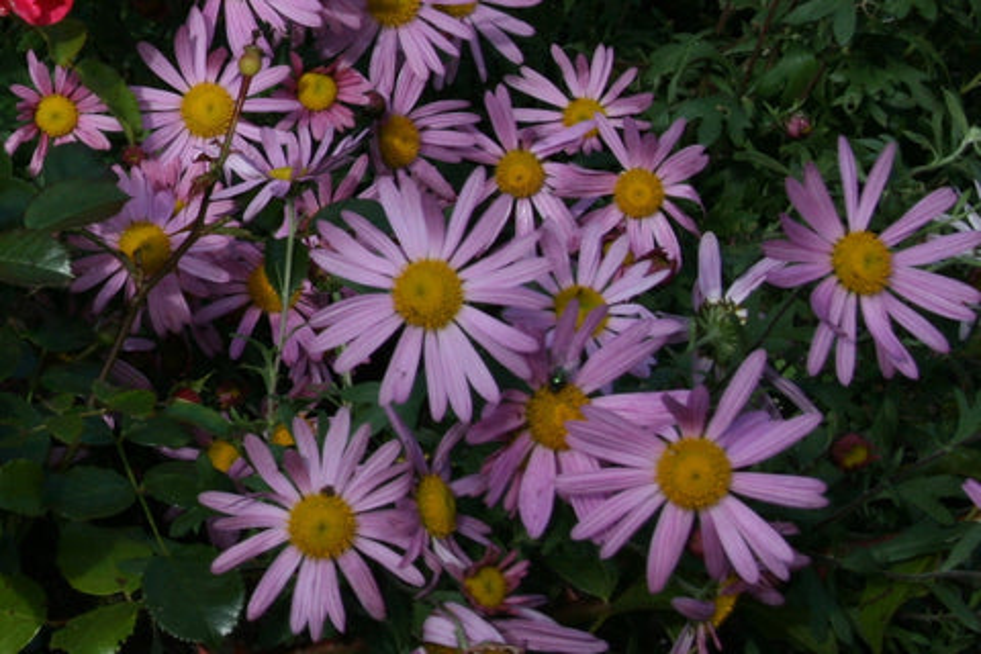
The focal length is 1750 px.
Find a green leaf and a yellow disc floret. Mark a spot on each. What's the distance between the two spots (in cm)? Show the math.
Green leaf: at (74, 205), depth ≈ 40.1 cm
Yellow disc floret: at (693, 473), depth ≈ 39.5 cm
Difference across the image ≈ 15.4 cm
Depth difference = 40.1 − 39.5 = 0.6 cm
Straight-line distance = √(difference across the image² + depth difference²) = √(15.4² + 0.6²) = 15.4 cm
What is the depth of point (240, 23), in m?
0.513
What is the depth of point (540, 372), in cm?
40.0
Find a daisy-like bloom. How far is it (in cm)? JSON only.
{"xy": [693, 479], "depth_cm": 39.5}
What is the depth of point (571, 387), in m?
0.405
